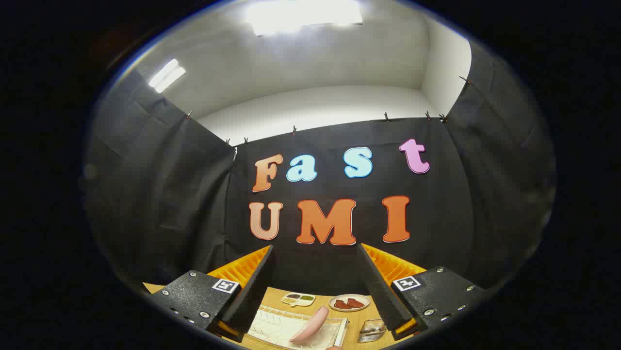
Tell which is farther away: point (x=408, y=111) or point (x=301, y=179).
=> point (x=408, y=111)
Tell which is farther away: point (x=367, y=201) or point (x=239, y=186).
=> point (x=239, y=186)
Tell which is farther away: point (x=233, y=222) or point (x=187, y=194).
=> point (x=233, y=222)
